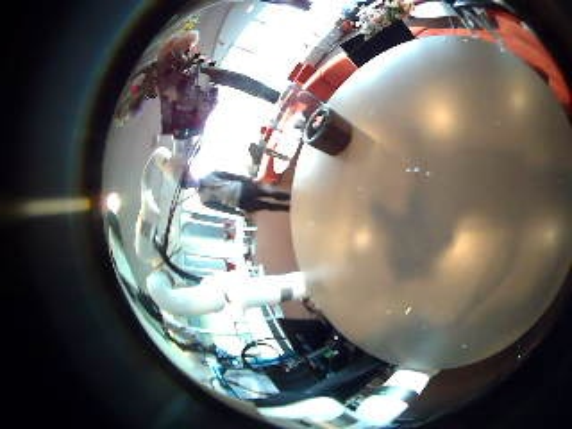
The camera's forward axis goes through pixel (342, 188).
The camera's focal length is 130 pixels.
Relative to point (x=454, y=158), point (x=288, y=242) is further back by 1.941 meters.
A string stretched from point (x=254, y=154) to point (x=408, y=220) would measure 5.134 meters.
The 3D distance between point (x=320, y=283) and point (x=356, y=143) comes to 0.396 meters.
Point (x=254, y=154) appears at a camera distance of 4.036 meters.
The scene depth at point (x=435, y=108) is 0.206 meters.
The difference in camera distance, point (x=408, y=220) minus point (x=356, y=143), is -0.127 meters.
